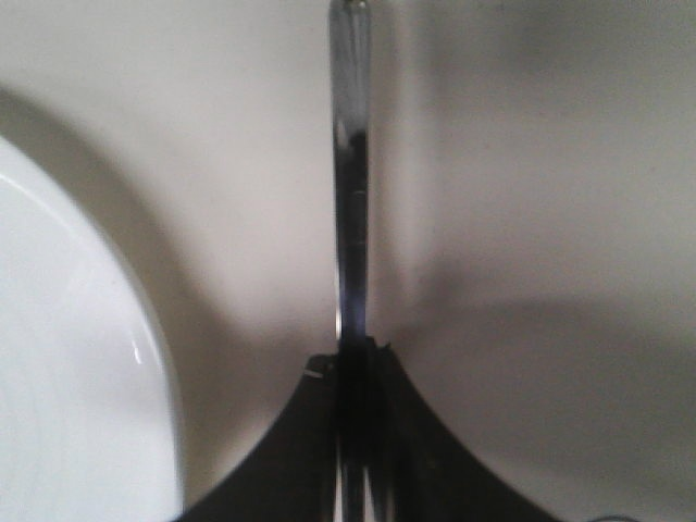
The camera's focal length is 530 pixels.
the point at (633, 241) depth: 12 centimetres.
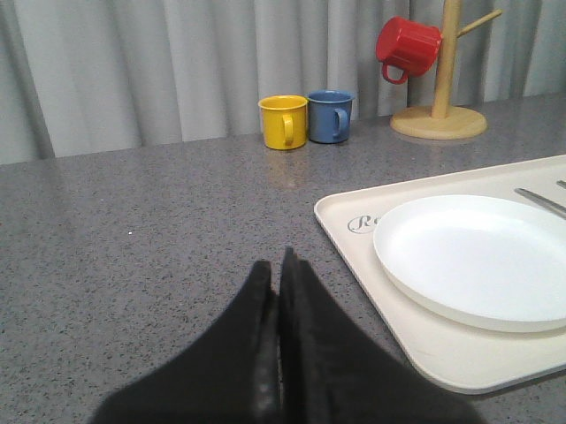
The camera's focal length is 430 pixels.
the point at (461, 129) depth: 67 centimetres.
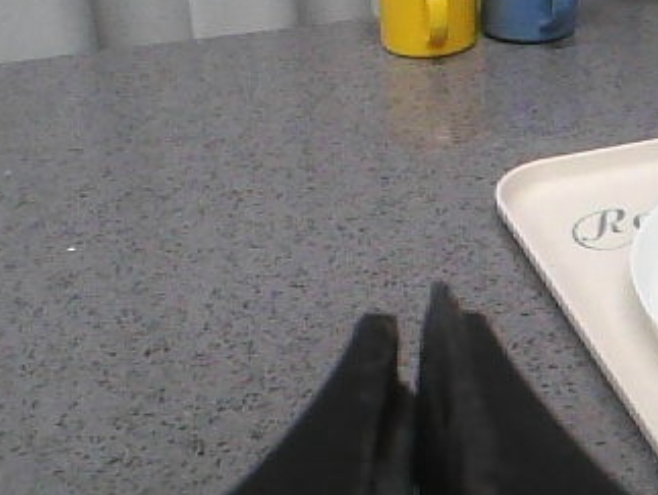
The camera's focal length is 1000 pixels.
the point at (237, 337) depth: 41 centimetres.
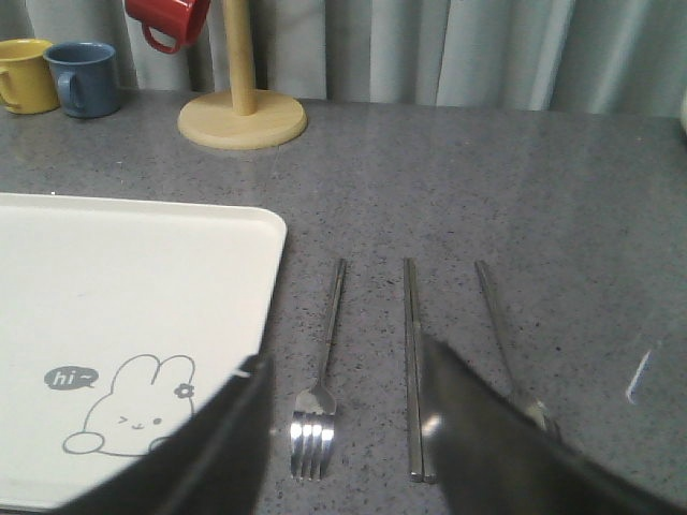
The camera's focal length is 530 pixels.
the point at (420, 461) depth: 29 centimetres.
